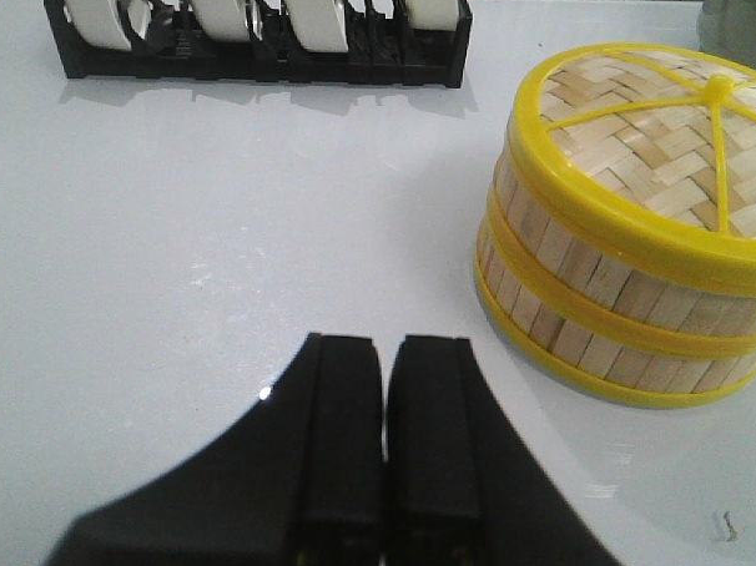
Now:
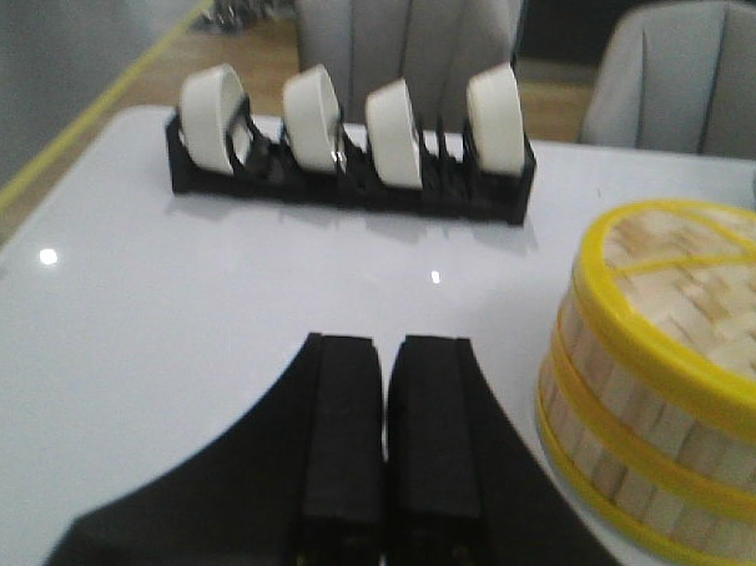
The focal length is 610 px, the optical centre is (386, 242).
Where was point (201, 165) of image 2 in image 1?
[94, 43]
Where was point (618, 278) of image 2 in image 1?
[554, 130]
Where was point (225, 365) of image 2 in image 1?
[148, 261]
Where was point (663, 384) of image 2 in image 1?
[599, 237]
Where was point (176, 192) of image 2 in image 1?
[70, 77]
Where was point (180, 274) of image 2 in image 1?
[87, 167]
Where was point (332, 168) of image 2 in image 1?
[246, 37]
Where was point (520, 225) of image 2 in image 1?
[458, 85]
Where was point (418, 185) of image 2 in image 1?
[344, 49]
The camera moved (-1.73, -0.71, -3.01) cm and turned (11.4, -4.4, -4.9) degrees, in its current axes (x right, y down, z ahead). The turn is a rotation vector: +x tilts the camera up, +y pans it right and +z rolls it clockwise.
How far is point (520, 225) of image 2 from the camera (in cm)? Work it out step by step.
In image 1: (458, 85)
Lens distortion: small
Without the rotation = (458, 85) rotated by (-11.4, 4.4, 4.9) degrees = (511, 217)
Disparity in x = 511 - 520 = -9 px, too small to triangulate
Depth ≈ 70.4 cm
